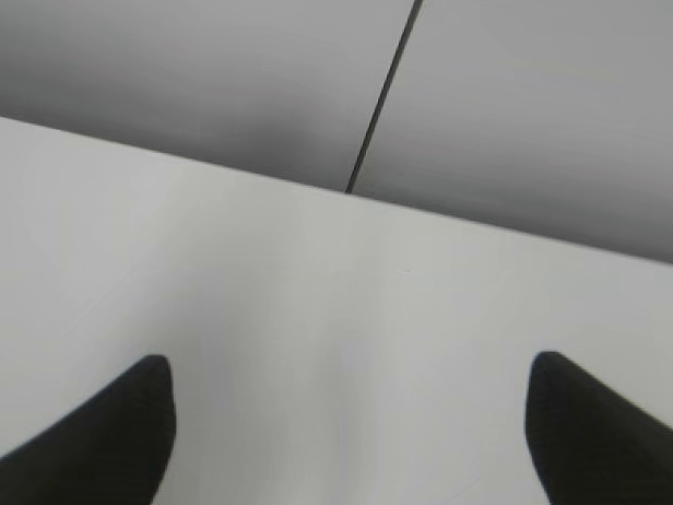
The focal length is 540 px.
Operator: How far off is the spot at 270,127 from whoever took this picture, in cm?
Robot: Approximately 49.0 cm.
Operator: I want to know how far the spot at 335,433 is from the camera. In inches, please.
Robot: Approximately 12.2 in.
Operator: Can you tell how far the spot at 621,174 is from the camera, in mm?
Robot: Approximately 467 mm.
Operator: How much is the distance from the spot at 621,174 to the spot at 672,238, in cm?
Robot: Approximately 11.7 cm.
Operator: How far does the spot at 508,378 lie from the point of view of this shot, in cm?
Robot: Approximately 33.5 cm.
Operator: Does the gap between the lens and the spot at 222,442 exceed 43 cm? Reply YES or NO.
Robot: NO.
